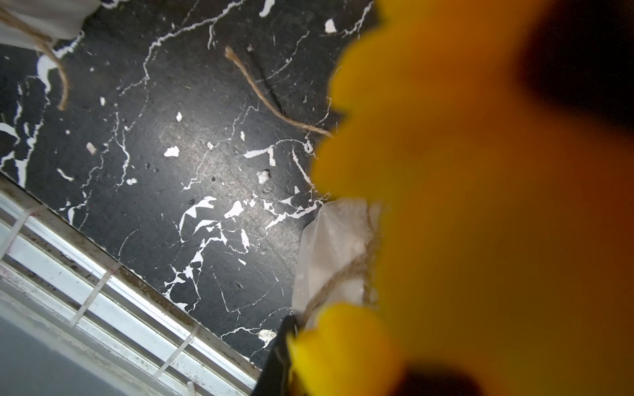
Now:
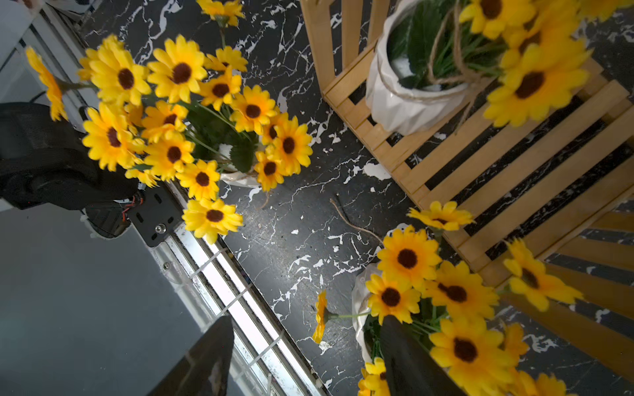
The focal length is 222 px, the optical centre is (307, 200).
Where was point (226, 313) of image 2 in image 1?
[87, 314]
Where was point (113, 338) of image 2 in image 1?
out of view
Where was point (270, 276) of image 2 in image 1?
[148, 244]
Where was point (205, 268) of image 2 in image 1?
[12, 248]
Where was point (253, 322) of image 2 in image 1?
[142, 322]
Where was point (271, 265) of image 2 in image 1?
[142, 222]
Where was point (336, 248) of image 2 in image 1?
[263, 177]
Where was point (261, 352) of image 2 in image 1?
[167, 359]
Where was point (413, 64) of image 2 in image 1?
out of view
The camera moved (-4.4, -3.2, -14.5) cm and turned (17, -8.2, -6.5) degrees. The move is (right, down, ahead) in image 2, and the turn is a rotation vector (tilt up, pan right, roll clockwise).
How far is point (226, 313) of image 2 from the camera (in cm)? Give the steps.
Match in image 1: (87, 314)
Lens distortion: small, but non-square pixels can throw off triangulation
Estimated depth ≈ 31.3 cm
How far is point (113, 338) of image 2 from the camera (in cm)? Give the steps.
Match in image 1: out of view, so can't triangulate
Estimated depth ≈ 33.9 cm
